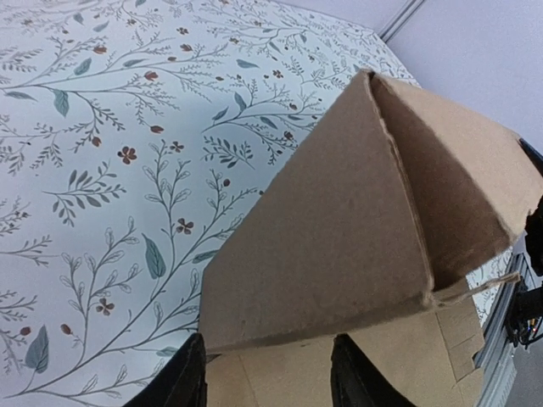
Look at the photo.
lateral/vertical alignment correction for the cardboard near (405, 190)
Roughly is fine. For a straight-on approach to the cardboard near (405, 190), shift the end effector 3 cm to the right and 6 cm up.
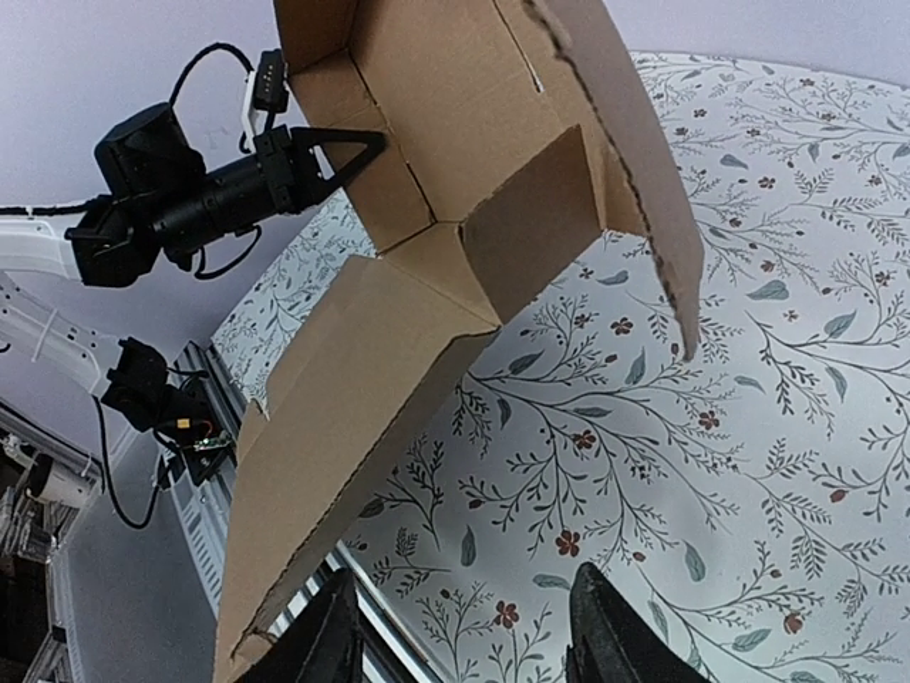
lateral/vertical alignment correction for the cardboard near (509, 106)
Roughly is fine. For a straight-on approach to the cardboard near (509, 106), shift the end effector 2 cm to the right and 10 cm up.
